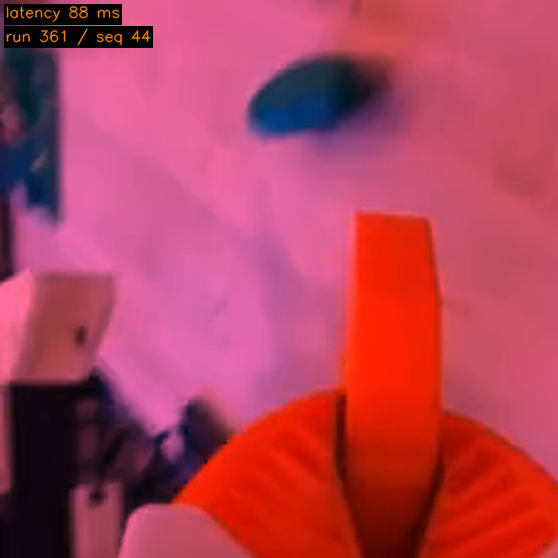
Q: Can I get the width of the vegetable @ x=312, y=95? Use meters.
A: About 0.034 m.
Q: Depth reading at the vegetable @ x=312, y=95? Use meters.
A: About 0.403 m.
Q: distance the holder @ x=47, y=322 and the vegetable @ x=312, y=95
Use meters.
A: About 0.153 m apart.
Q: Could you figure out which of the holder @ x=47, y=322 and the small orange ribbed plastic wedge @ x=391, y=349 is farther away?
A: The holder lies farther out.
